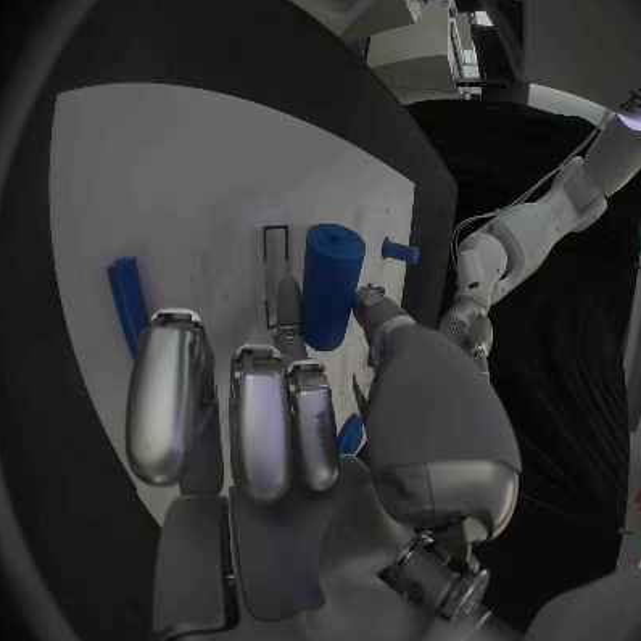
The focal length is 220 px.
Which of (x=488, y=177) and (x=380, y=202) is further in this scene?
(x=488, y=177)

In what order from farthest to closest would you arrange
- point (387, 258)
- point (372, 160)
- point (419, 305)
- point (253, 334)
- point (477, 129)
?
point (477, 129)
point (419, 305)
point (387, 258)
point (372, 160)
point (253, 334)

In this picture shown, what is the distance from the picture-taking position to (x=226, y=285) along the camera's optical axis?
4.99 inches

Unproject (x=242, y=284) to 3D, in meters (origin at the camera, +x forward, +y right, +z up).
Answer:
(0.135, -0.050, 0.019)

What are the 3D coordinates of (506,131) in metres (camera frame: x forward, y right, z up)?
(0.787, 1.046, 0.907)

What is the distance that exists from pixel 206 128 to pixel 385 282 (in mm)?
241

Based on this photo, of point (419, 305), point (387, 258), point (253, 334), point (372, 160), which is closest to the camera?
point (253, 334)

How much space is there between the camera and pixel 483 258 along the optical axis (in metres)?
0.289

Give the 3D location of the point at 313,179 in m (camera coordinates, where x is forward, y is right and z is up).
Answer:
(0.157, -0.007, 0.088)

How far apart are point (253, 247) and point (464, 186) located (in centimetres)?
139.1

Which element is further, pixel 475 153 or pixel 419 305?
pixel 475 153

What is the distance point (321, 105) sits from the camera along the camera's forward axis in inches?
5.74

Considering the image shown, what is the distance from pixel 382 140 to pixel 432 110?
132.6 centimetres

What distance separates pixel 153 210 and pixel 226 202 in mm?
41

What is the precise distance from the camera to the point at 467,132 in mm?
924

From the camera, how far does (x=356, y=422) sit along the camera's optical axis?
299 mm

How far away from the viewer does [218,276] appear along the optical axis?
0.122 meters

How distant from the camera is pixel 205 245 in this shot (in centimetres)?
11.2

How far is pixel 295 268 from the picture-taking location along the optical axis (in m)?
0.151

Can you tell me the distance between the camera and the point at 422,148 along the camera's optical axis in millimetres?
304

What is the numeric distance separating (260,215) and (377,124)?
0.174m

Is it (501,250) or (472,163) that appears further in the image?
(472,163)

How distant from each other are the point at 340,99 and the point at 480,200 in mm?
1310
